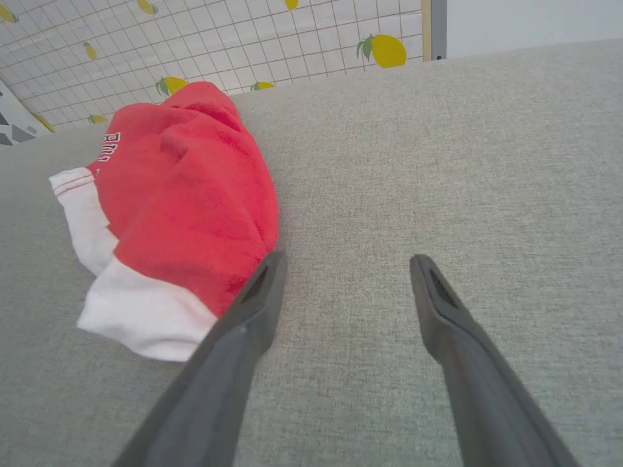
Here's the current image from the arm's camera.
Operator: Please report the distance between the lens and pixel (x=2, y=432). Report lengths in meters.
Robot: Pixel (x=2, y=432) sits 0.165 meters from the camera.
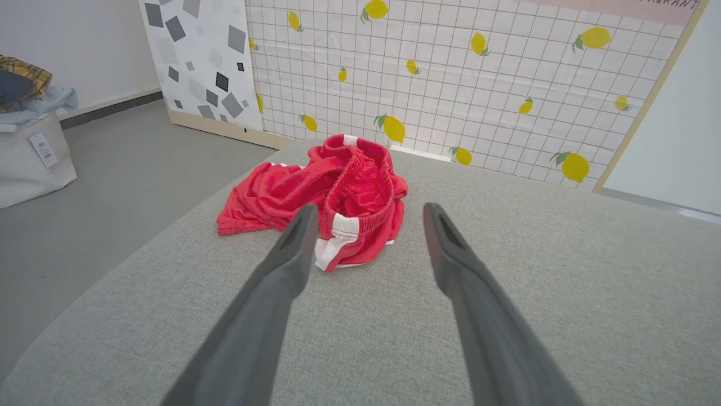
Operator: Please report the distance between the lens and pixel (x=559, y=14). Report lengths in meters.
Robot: Pixel (x=559, y=14) sits 0.685 meters from the camera.
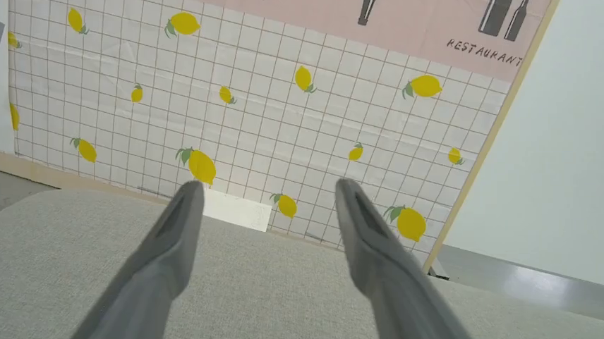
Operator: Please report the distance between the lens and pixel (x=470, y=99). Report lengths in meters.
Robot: Pixel (x=470, y=99) sits 0.868 meters from the camera.
